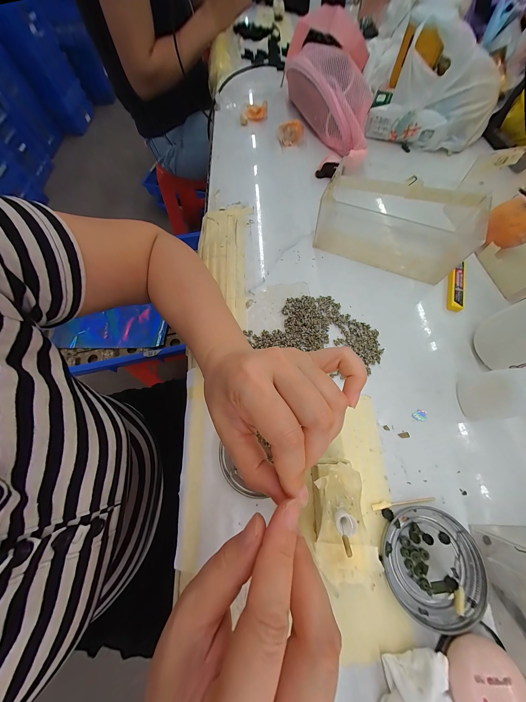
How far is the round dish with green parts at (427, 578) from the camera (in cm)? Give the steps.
Edges: (439, 509), (439, 634)
Actual size ≈ 10.5 cm
Size in pixels = 634 − 509 = 125 px
Focal length ≈ 220 px
Distance from the camera = focal length × actual size / size in pixels = 220 × 10.5 / 125 = 18.5 cm
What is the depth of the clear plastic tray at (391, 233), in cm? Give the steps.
Edges: (318, 208), (482, 244)
Actual size ≈ 22.3 cm
Size in pixels = √((482 − 318)² + (244 − 208)²) = 168 px
Distance from the camera = focal length × actual size / size in pixels = 220 × 22.3 / 168 = 29.2 cm
